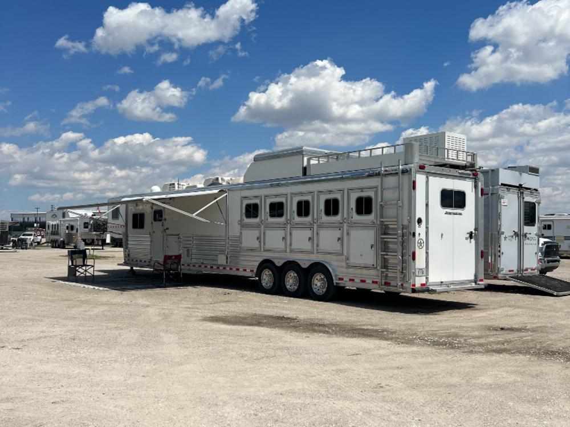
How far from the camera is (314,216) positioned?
1316cm

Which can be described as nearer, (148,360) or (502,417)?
(502,417)

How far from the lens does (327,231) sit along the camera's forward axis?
1280 cm

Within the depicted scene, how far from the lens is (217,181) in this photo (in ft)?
55.1

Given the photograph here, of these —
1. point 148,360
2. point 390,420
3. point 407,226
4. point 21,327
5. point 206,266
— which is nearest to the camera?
point 390,420

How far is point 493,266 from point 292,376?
9.65 metres

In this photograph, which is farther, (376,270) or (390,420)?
(376,270)

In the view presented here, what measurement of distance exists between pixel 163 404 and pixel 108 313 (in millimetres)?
6154

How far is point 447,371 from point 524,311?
6303 millimetres

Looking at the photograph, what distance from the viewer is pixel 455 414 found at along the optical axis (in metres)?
5.12

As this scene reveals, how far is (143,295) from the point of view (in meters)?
14.3

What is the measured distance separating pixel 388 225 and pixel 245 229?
15.4ft

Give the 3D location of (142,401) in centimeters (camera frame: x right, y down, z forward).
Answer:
(-136, 180, 540)

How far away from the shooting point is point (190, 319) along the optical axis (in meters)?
10.5

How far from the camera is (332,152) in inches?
543

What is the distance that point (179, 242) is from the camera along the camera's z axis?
17406mm

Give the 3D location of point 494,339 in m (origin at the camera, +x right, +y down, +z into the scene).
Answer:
(3.23, 1.94, 8.73)

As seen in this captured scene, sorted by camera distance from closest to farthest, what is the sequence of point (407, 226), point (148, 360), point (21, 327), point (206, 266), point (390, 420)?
point (390, 420) → point (148, 360) → point (21, 327) → point (407, 226) → point (206, 266)

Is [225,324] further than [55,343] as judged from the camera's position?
Yes

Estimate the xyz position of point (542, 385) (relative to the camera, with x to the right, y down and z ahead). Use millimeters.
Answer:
(2765, 1848, 6074)

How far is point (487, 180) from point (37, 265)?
1976 centimetres

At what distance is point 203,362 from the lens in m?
7.03

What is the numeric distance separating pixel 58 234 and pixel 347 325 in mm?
45064
